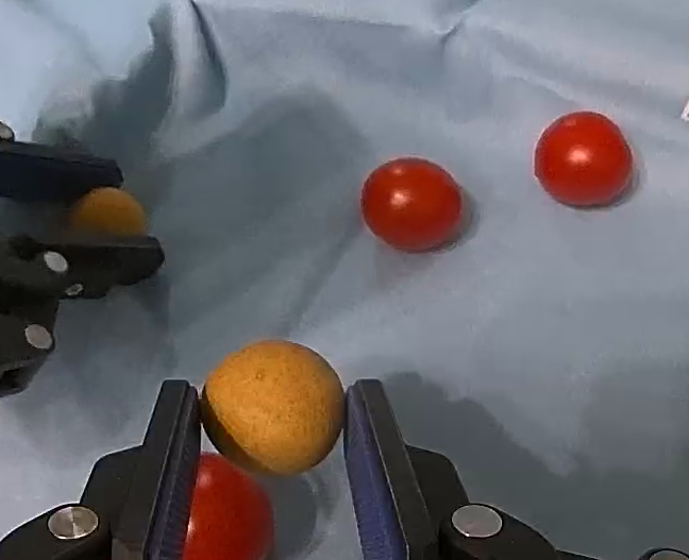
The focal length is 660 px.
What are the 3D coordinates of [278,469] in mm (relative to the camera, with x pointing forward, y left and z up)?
(113, 11, -34)

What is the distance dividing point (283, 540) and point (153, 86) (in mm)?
166

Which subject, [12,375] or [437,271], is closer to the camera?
[12,375]

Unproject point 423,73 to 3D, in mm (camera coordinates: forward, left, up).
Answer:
(213, -28, 69)

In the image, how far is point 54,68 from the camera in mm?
230

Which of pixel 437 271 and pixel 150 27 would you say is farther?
pixel 150 27

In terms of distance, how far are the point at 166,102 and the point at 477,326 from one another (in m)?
0.14

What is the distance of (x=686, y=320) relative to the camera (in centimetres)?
16.6

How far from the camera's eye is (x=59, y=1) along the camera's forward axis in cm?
28.9

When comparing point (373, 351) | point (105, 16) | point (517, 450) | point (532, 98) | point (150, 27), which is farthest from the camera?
point (105, 16)

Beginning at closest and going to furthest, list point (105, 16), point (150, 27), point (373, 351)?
point (373, 351) < point (150, 27) < point (105, 16)

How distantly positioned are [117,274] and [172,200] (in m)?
0.04

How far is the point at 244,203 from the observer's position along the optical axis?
21.3cm

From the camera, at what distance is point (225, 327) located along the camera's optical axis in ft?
0.62

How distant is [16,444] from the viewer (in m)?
0.17

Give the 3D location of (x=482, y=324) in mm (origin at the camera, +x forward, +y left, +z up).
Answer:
(177, -38, -12)

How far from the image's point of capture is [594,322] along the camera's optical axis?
17.2 cm

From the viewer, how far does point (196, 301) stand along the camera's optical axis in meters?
0.19

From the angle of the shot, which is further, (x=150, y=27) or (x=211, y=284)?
(x=150, y=27)

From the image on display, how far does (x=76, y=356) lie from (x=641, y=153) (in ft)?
0.61

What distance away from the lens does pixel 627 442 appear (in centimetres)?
15.1

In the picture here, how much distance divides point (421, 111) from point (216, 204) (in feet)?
0.25

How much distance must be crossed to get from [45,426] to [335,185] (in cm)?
11.8
